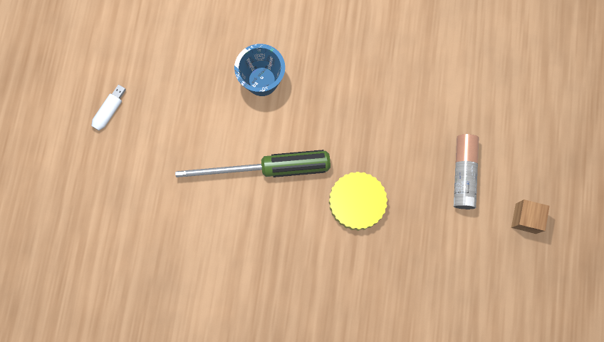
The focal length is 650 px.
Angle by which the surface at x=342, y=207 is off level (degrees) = 0
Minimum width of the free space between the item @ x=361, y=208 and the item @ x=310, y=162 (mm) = 13
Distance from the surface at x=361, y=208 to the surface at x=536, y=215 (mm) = 162
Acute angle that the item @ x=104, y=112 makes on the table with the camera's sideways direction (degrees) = 60
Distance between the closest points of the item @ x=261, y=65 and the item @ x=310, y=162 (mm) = 59
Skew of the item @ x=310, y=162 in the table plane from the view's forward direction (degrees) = 85
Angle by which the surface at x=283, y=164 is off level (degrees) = 7
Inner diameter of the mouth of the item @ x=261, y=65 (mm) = 40
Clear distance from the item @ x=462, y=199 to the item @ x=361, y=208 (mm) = 64
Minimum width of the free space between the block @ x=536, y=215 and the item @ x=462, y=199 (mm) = 39
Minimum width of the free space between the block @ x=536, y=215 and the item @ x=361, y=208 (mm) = 122
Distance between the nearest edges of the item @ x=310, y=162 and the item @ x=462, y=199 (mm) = 120
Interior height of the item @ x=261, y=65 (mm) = 34
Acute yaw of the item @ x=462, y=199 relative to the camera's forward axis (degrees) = 6
